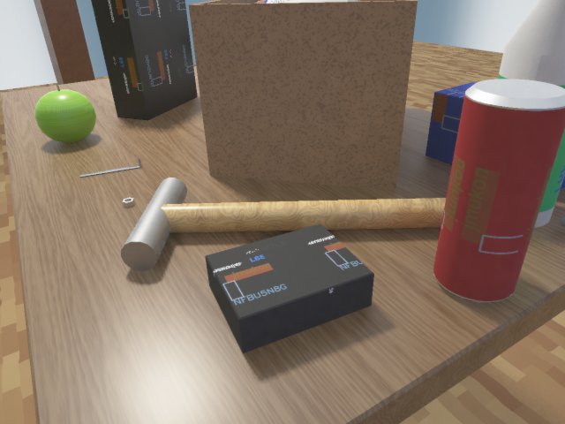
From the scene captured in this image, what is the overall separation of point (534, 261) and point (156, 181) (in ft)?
1.186

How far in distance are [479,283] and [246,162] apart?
26.3cm

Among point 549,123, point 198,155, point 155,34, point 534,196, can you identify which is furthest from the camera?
point 155,34

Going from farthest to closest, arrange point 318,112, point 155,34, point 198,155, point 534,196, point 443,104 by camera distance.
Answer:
1. point 155,34
2. point 198,155
3. point 443,104
4. point 318,112
5. point 534,196

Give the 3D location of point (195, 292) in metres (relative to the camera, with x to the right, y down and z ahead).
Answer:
(-0.061, 0.057, 0.295)

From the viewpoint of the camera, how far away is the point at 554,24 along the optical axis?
289 millimetres

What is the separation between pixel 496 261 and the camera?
0.840 feet

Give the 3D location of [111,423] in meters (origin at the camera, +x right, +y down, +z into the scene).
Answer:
(-0.085, 0.105, 0.210)

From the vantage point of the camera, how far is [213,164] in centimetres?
45.9

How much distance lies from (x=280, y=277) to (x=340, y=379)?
6.8cm

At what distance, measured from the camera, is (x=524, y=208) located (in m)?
0.239

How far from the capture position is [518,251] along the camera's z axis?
25.5cm

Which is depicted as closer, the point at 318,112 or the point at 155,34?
the point at 318,112

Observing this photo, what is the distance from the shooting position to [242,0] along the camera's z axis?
0.499 meters

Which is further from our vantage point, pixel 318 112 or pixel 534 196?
pixel 318 112

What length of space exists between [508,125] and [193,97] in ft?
2.063

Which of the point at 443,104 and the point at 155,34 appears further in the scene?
the point at 155,34

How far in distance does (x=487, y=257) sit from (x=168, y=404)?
20.1cm

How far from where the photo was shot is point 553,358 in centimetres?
108.3

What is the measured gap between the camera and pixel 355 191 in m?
0.423

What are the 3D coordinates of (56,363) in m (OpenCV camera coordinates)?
(-0.131, 0.088, 0.244)

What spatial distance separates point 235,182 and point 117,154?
0.183 metres

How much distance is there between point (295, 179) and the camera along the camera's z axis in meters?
0.444
